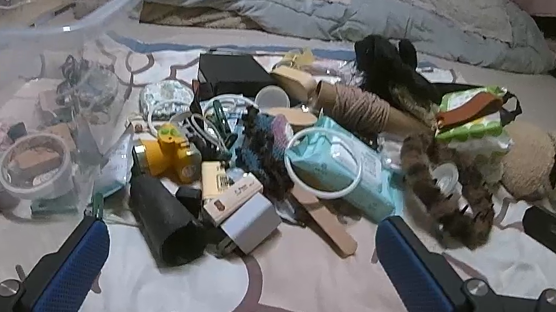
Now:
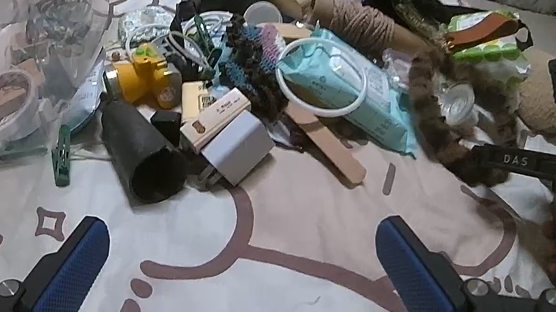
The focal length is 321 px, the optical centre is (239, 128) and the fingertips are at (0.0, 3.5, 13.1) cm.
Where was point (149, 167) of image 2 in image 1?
[176, 237]
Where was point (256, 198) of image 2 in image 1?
[265, 265]
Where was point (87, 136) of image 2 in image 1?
[115, 202]
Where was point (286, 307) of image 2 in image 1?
out of view
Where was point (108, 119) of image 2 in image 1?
[137, 190]
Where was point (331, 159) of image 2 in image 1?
[328, 234]
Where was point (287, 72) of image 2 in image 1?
[294, 159]
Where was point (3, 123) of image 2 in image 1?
[39, 183]
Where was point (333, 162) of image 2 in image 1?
[330, 236]
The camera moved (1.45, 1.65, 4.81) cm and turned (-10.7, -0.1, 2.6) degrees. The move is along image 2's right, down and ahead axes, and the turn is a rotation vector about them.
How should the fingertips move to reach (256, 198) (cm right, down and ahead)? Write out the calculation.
In image 1: (265, 265)
Lens distortion: too large to triangulate
Depth ≈ 22.8 cm
Right of the camera = (x - centre x) · depth / focal length = (256 - 239) · 22.8 / 321 = 1.2 cm
Down from the camera = (y - centre y) · depth / focal length = (198 - 128) · 22.8 / 321 = 5.0 cm
From the fingertips = (right, down, depth) - fingertips = (1.2, 5.0, 22.8) - (0.0, 3.5, 13.1) = (1.2, 1.5, 9.7) cm
Would the fingertips close on that exact spot? no
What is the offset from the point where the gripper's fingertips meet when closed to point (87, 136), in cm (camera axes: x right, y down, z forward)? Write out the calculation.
In image 1: (115, 202)
Lens distortion: too large to triangulate
Depth ≈ 26.7 cm
Right of the camera ≈ -13.8 cm
Down from the camera ≈ 0.7 cm
From the fingertips = (right, down, depth) - fingertips = (-13.8, 0.7, 26.7) - (0.0, 3.5, 13.1) = (-13.8, -2.8, 13.6) cm
Would the fingertips close on that exact spot? no
